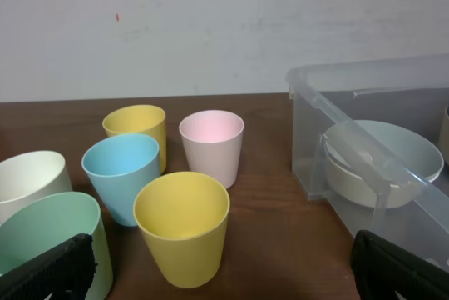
Would the centre of the photo get closer to the container at (x=395, y=92) if the container at (x=395, y=92) were nudged slightly rightward? no
A hand sweeping in sideways from the right side of the frame would come level with which one first, the yellow cup at (x=183, y=201) or the green cup at (x=62, y=216)? the yellow cup
